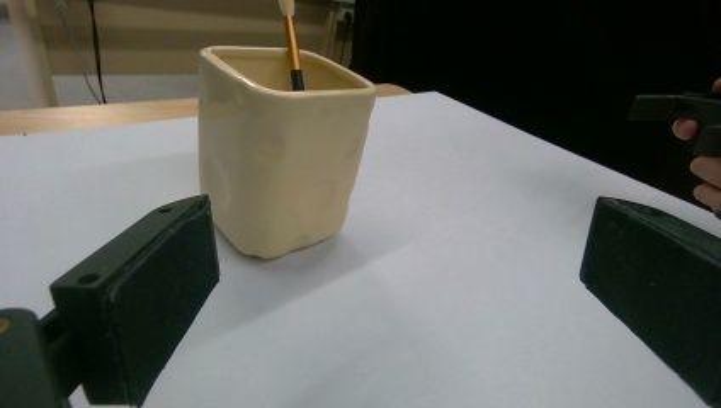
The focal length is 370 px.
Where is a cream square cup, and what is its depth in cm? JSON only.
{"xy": [281, 143], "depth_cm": 18.8}
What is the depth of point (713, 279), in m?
0.064
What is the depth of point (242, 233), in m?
0.223
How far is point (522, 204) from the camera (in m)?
0.385
